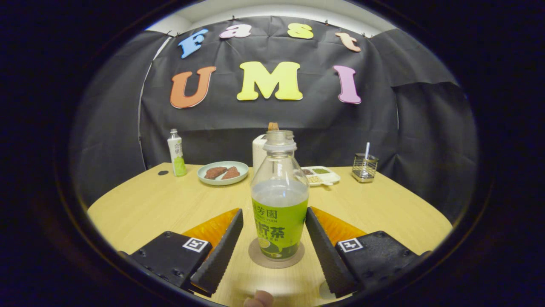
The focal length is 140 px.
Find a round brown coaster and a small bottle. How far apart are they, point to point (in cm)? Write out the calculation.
Round brown coaster: at (258, 257), depth ≈ 16.1 cm
Small bottle: at (279, 186), depth ≈ 12.4 cm
Offset in the image plane ≈ 15.9 cm
Depth offset = 16.1 − 12.4 = 3.7 cm
Straight-line distance = √(offset in the image plane² + depth offset²) = √(15.9² + 3.7²) = 16.3 cm
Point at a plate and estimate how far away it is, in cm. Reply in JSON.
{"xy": [228, 164], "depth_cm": 59.6}
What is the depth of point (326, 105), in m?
0.65
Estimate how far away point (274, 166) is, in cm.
13.2
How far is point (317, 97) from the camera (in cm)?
64.0
